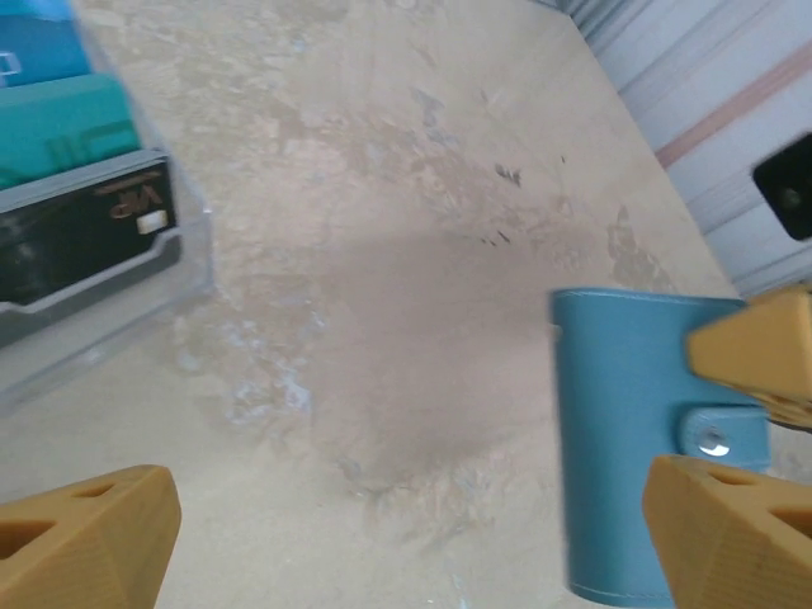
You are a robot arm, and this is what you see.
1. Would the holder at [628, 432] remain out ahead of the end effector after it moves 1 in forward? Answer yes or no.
yes
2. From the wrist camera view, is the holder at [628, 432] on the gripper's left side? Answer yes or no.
no
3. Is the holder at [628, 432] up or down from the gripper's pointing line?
down
